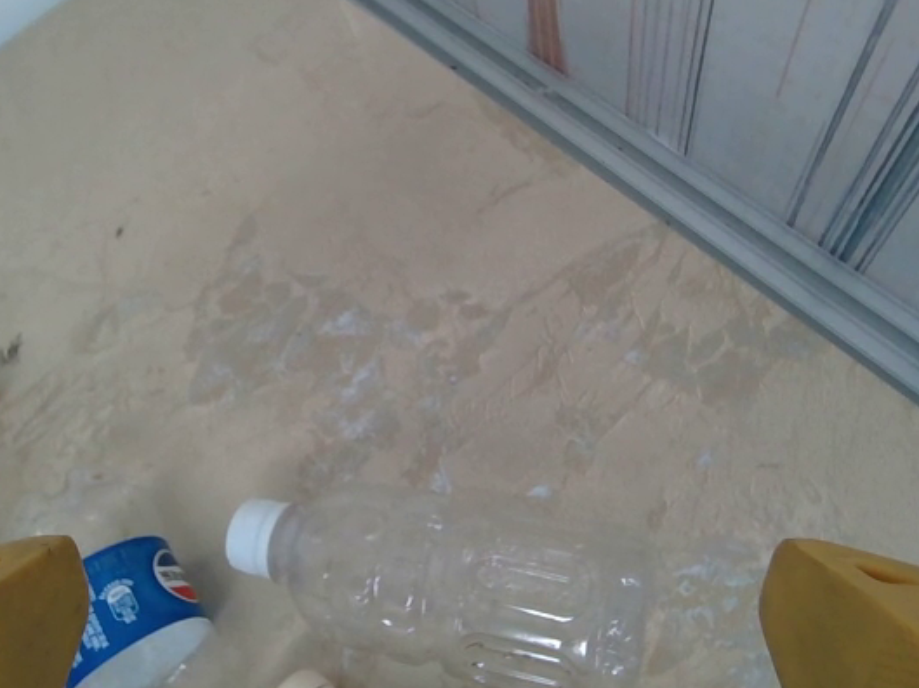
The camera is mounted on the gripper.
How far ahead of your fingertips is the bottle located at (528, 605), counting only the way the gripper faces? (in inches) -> 3.7 in
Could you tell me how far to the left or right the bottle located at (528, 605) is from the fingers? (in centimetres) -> right by 3.5 cm
